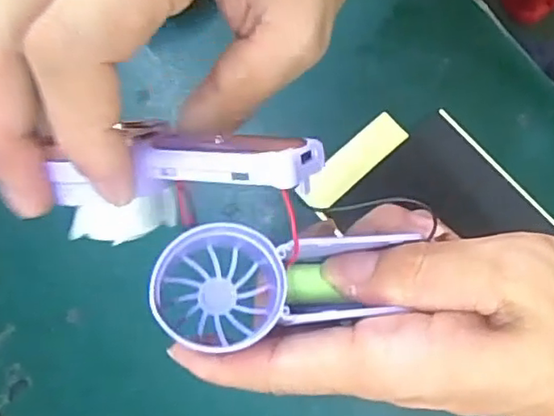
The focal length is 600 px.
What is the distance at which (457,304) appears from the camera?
0.592 feet

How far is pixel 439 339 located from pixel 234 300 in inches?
2.98

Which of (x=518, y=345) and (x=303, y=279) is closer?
(x=518, y=345)

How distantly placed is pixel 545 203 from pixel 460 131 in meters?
0.071

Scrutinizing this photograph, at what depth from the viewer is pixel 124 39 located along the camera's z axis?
161 mm

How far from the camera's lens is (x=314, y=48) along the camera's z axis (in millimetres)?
203

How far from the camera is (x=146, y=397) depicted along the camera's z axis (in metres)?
0.380

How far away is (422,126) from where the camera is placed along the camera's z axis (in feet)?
1.243

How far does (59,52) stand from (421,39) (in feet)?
0.932

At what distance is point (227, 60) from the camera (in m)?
0.204

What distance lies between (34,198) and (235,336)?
7.5cm

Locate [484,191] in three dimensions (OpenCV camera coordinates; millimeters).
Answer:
(132, -10, 361)

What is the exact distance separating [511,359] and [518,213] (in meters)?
0.205

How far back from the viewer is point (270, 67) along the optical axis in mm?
202

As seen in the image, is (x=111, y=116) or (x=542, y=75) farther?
(x=542, y=75)

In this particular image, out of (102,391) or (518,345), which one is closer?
(518,345)

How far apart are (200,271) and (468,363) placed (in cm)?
9.7

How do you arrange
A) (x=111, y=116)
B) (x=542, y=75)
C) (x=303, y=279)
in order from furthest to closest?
(x=542, y=75)
(x=303, y=279)
(x=111, y=116)

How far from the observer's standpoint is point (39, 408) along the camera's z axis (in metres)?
0.389

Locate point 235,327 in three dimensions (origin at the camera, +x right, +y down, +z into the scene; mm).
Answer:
(-13, 41, 213)

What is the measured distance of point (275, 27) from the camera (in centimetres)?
19.7

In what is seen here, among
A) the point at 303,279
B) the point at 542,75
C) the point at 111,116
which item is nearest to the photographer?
the point at 111,116

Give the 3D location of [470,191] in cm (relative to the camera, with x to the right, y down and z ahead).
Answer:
(12.3, -1.1, 36.4)
